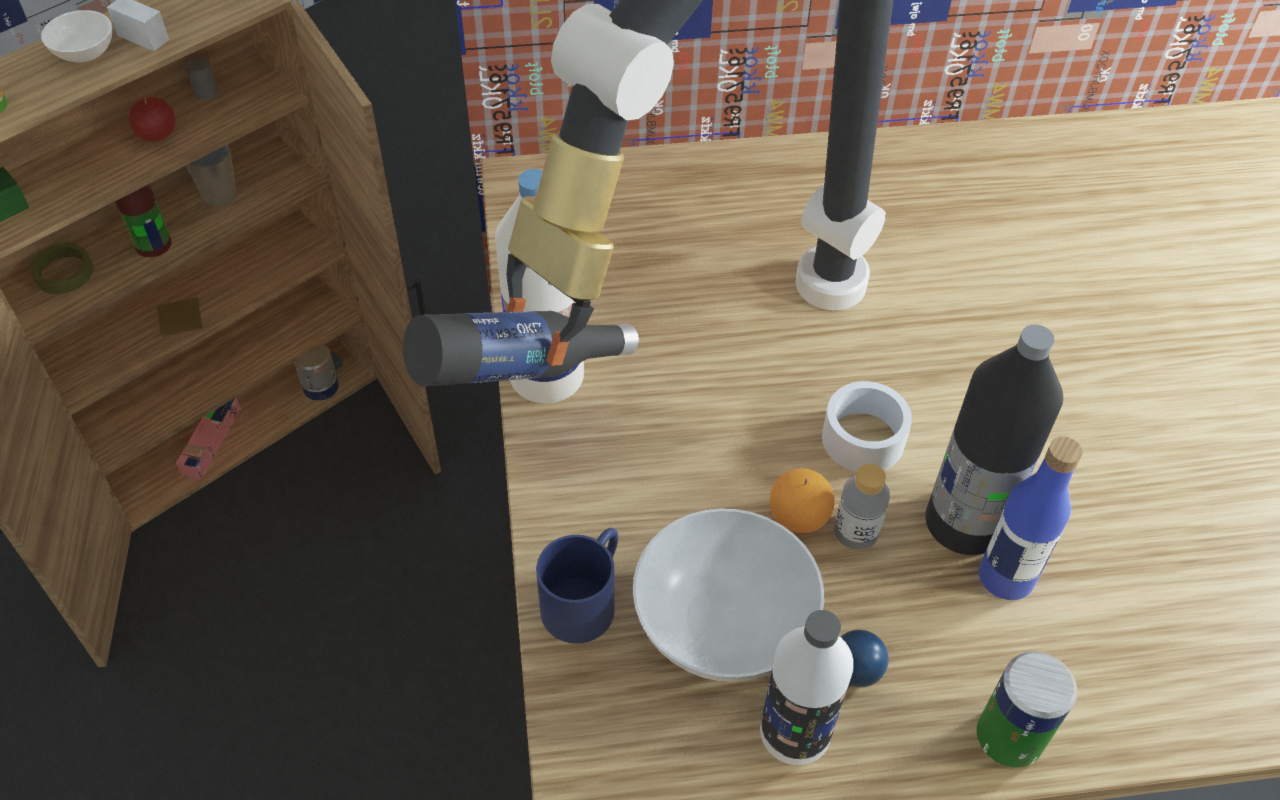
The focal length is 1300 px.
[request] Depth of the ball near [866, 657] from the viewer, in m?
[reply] 1.27 m or so.
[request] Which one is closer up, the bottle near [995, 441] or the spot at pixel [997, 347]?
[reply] the bottle near [995, 441]
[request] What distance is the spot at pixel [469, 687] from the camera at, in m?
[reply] Looks like 2.32 m.
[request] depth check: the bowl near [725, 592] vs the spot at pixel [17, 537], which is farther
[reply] Farther: the spot at pixel [17, 537]
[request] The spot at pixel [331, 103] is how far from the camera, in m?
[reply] The spot at pixel [331, 103] sits about 2.04 m away.
